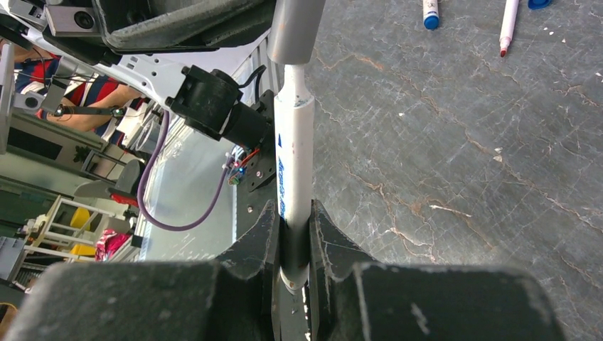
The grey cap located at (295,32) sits 3.1 in from the camera.
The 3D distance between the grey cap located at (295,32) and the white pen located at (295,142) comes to 1.3 in.
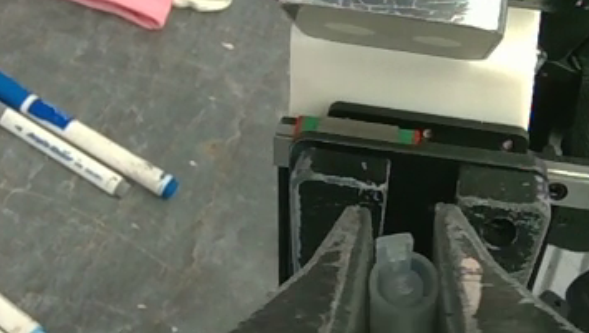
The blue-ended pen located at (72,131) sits 19.6 in from the camera.
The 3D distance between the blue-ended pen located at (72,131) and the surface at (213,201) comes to 4.1 in.
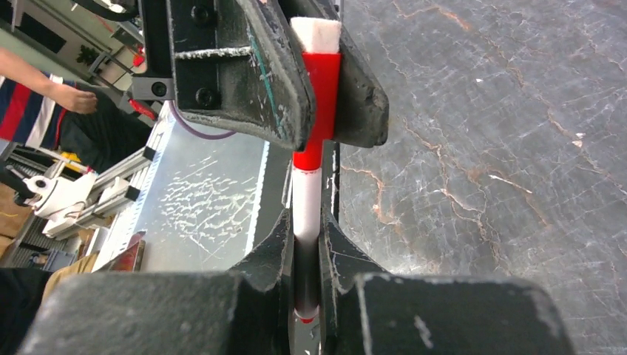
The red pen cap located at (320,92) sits 3.2 in from the camera.
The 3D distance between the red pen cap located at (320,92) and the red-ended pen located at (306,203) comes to 1.4 in.
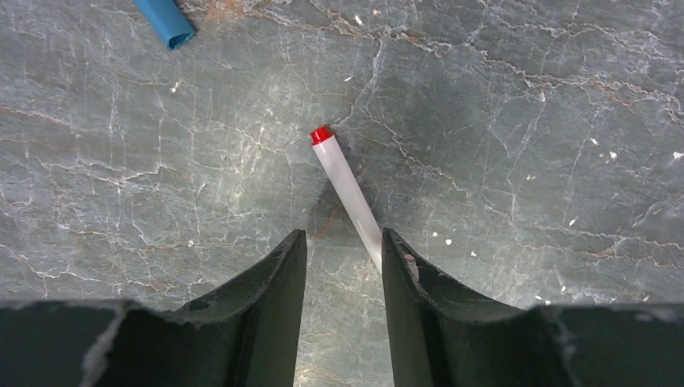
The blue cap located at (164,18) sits 5.0 in from the camera.
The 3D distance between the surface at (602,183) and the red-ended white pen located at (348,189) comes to 4.3 in.
